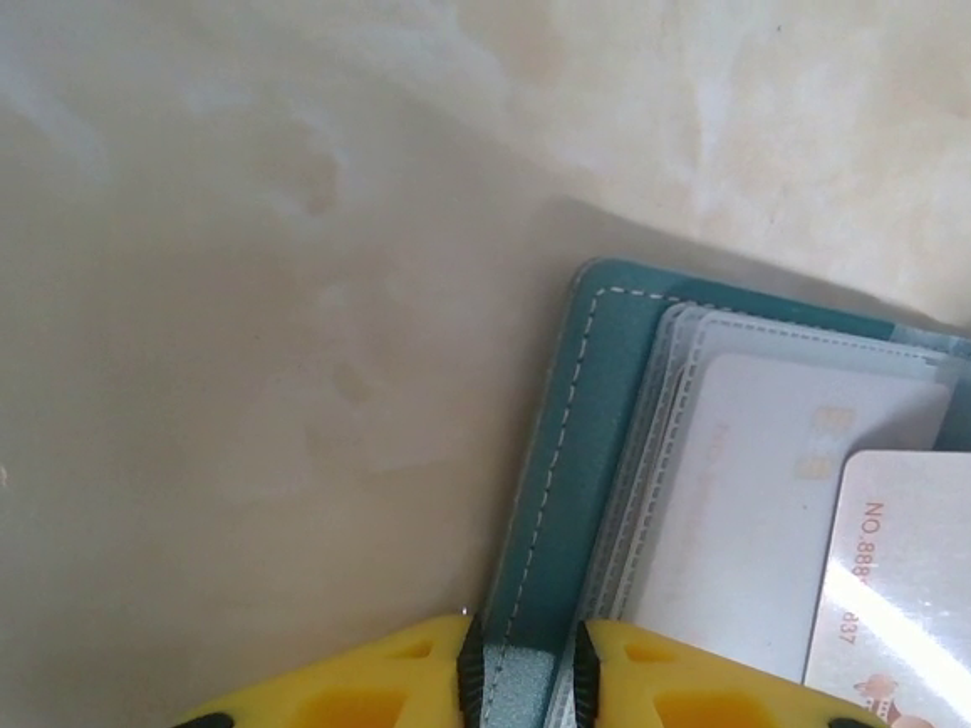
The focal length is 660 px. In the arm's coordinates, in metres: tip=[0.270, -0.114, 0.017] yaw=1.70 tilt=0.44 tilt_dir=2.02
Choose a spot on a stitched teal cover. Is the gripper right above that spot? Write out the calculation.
Stitched teal cover: at (621, 297)
Going straight down, the gripper lands at: (531, 649)
Offset right in the picture ~ 0.011 m
Offset up in the picture ~ 0.049 m
Picture right, in the arm's axes = (cos(yaw), sin(yaw)) = (cos(1.70), sin(1.70)) = (-0.129, 0.992)
Picture up, in the arm's axes = (-sin(yaw), cos(yaw)) = (-0.992, -0.129)
Move = offset right * picture right + offset up * picture up = 0.011 * (-0.129, 0.992) + 0.049 * (-0.992, -0.129) = (-0.050, 0.005) m
Target = tip + move = (0.270, -0.114) + (-0.050, 0.005) = (0.220, -0.109) m
Length of the move = sqrt((-0.050)**2 + 0.005**2) = 0.050 m
Lined up (within 0.02 m)? 0.050 >= 0.02, so no
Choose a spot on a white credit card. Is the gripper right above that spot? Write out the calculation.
White credit card: at (945, 621)
Going straight down, the gripper lands at: (531, 649)
Offset right in the picture ~ 0.074 m
Offset up in the picture ~ -0.010 m (measured in the arm's xy plane; from this camera angle, the point appears above the landing spot)
Picture right, in the arm's axes = (cos(yaw), sin(yaw)) = (cos(1.70), sin(1.70)) = (-0.129, 0.992)
Picture up, in the arm's axes = (-sin(yaw), cos(yaw)) = (-0.992, -0.129)
Move = offset right * picture right + offset up * picture up = 0.074 * (-0.129, 0.992) + (-0.010) * (-0.992, -0.129) = (0.000, 0.075) m
Target = tip + move = (0.270, -0.114) + (0.000, 0.075) = (0.270, -0.039) m
Length of the move = sqrt(0.000**2 + 0.075**2) = 0.075 m
Lined up (within 0.02 m)? 0.075 >= 0.02, so no
